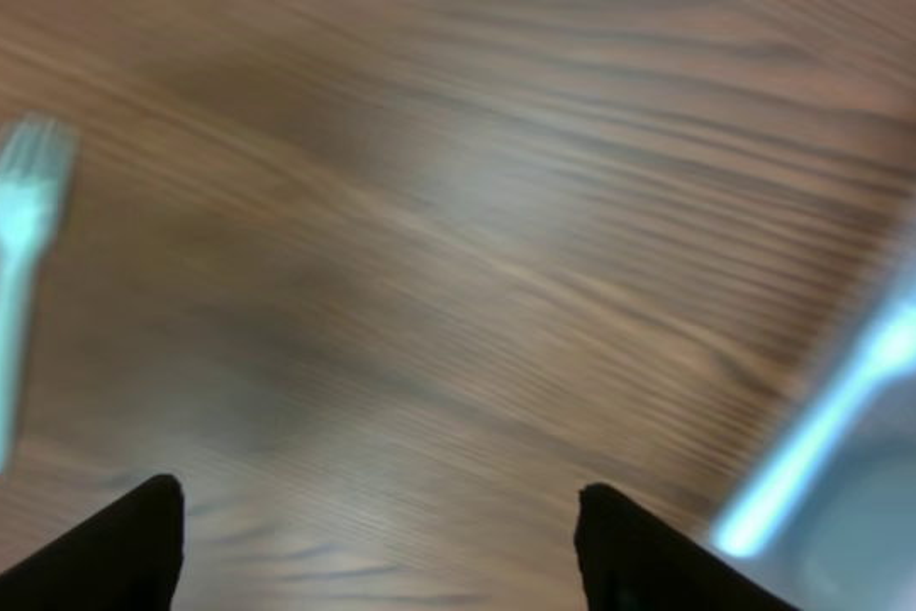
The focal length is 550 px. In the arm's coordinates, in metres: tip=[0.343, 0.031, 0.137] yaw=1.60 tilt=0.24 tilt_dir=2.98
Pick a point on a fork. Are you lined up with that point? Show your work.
Fork: pixel (16, 196)
Where the gripper would land: (368, 311)
Gap right in the picture ~ -0.142 m
Gap up in the picture ~ 0.048 m
Picture right, in the arm's axes = (cos(yaw), sin(yaw)) = (cos(1.60), sin(1.60)) = (-0.029, 1.000)
Picture up, in the arm's axes = (-sin(yaw), cos(yaw)) = (-1.000, -0.029)
Move = gap right * picture right + gap up * picture up = -0.142 * (-0.029, 1.000) + 0.048 * (-1.000, -0.029) = (-0.044, -0.143) m
Target = tip + move = (0.343, 0.031) + (-0.044, -0.143) = (0.299, -0.112) m
Length of the move = sqrt((-0.044)**2 + (-0.143)**2) = 0.150 m
Lined up (within 0.02 m)? 0.150 >= 0.02, so no
